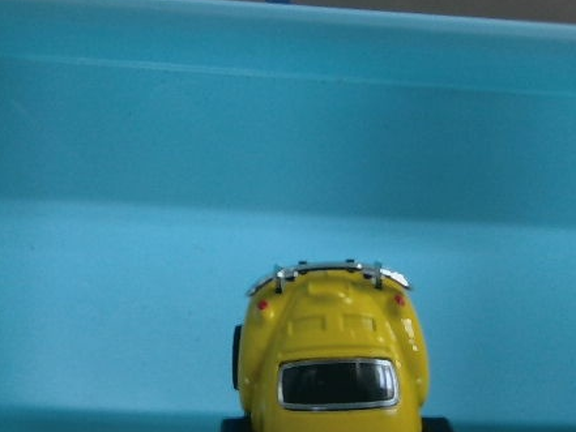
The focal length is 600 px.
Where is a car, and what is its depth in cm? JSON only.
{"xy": [331, 358], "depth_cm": 13.2}
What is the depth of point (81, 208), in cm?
26.3
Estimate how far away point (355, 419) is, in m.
0.13
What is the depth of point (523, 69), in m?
0.22
